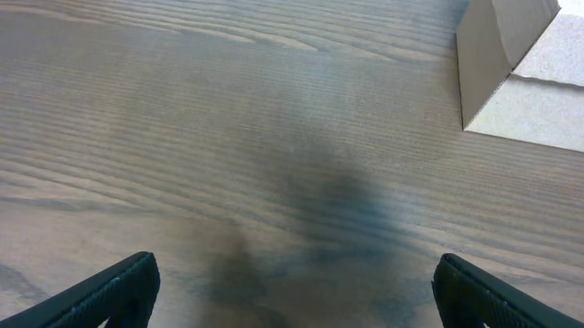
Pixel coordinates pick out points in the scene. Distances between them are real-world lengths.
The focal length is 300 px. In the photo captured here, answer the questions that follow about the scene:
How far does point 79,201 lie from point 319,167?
0.167 metres

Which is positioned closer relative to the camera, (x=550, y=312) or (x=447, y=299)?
(x=550, y=312)

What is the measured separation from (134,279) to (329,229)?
12.9 centimetres

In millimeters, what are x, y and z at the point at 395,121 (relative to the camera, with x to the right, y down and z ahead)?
(84, -34, 238)

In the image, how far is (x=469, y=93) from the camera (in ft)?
0.772

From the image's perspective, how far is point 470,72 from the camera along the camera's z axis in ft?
0.784

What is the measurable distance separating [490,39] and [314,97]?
0.135 m

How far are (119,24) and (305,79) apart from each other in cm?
20.4

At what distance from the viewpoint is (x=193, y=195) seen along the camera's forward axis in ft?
0.670

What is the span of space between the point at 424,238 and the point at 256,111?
0.511ft

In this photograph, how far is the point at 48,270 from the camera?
0.178 m

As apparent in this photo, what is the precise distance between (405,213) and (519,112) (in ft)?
0.355

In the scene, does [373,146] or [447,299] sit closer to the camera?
[447,299]

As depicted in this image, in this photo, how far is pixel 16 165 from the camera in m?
0.216

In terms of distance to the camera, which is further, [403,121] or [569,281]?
[403,121]

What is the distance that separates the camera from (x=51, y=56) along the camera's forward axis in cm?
27.7

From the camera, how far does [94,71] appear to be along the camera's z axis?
10.49 inches

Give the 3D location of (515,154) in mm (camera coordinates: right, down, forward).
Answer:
(170, -7, 222)

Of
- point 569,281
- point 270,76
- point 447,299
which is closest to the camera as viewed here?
point 447,299

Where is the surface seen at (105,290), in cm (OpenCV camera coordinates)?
(-4.5, 3.1, 7.2)

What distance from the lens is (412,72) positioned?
268mm

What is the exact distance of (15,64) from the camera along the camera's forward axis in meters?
0.270

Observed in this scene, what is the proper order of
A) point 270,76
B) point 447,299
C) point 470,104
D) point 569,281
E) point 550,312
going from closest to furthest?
point 550,312
point 447,299
point 569,281
point 470,104
point 270,76
